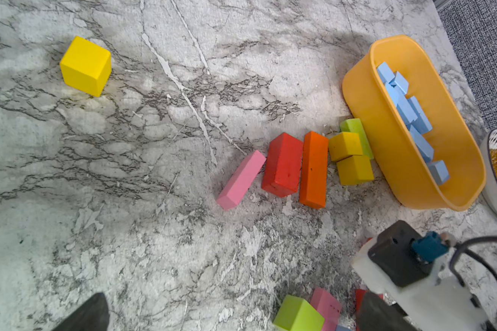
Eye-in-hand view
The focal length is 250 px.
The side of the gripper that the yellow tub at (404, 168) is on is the right.
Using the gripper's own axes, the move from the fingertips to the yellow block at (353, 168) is 15.4 cm to the right, 6.3 cm down and 21.4 cm forward.
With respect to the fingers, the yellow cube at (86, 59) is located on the left.
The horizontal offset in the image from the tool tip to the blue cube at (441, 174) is 32.0 cm to the right.
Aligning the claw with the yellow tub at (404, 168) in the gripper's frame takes 23.1 cm to the right and 7.3 cm down.
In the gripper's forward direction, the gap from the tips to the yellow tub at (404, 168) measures 23.3 cm.
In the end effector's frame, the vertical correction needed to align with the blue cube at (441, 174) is 10.3 cm down.
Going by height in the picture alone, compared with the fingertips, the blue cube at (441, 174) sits higher.
